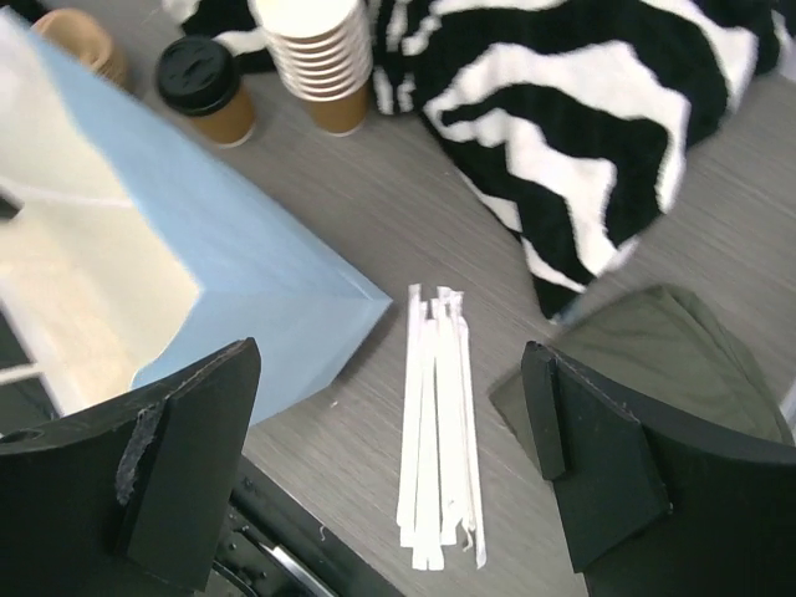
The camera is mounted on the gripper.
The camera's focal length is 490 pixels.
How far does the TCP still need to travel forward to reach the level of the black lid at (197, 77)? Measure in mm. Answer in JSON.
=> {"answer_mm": 389}
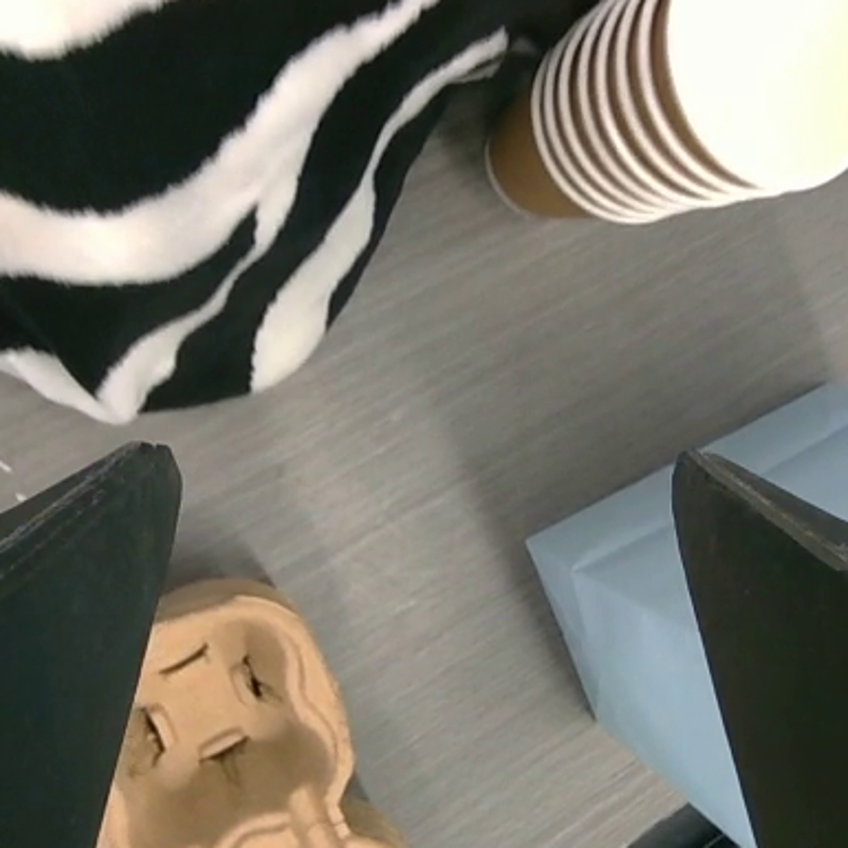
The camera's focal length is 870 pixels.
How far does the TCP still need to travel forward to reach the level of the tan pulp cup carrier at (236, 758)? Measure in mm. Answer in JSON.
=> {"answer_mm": 21}
